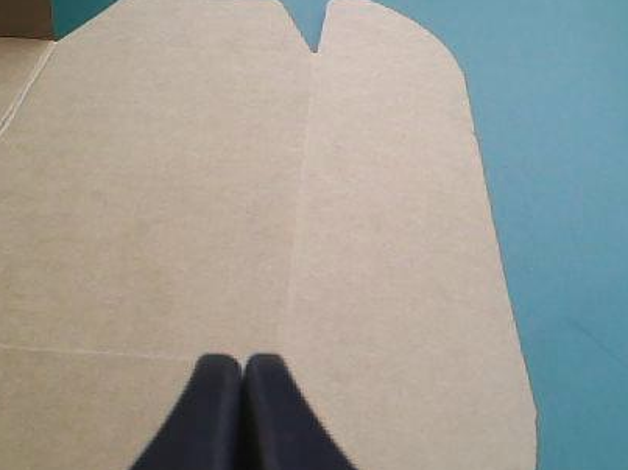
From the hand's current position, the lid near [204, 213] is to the left.
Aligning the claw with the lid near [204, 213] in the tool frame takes 16 millimeters to the left and 75 millimeters down.
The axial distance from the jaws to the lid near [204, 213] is 277 millimeters.
